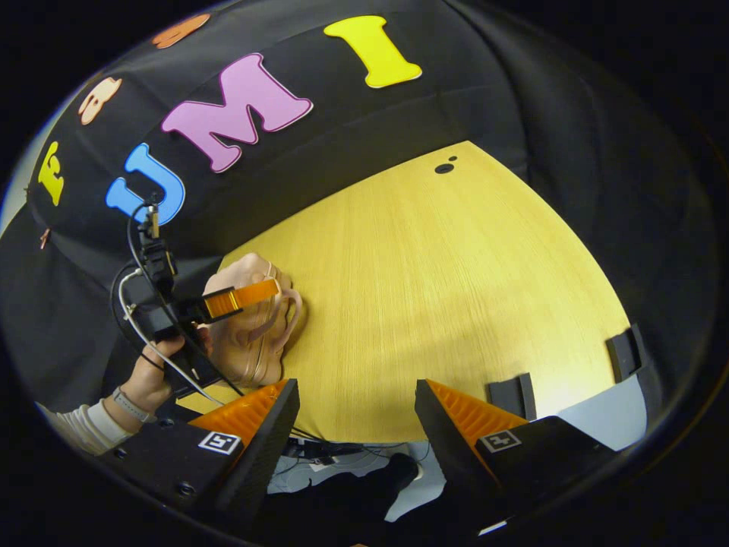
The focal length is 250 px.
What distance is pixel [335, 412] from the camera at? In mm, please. 322mm
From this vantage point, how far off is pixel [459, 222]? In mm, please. 425mm
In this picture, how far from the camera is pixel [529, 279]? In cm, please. 29.2cm
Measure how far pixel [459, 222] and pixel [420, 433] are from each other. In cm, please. 39.9cm
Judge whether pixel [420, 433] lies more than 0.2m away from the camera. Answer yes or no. yes
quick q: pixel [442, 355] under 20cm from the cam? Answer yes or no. no
